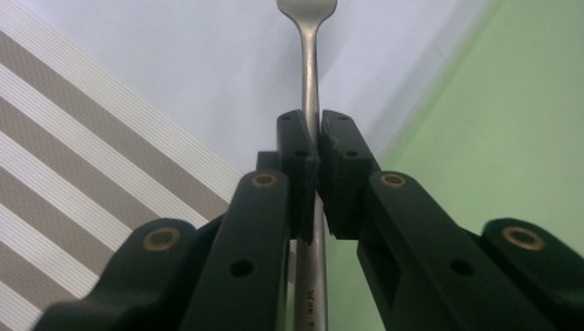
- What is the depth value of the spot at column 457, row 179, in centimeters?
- 15.1 centimeters
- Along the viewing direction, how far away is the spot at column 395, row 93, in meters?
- 0.155 meters
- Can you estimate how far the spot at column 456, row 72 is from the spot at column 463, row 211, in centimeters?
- 7.4 centimeters
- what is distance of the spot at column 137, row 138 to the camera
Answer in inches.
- 5.4 inches
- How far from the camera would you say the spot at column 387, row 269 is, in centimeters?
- 7.5 centimeters
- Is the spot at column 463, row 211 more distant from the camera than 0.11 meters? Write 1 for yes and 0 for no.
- 1
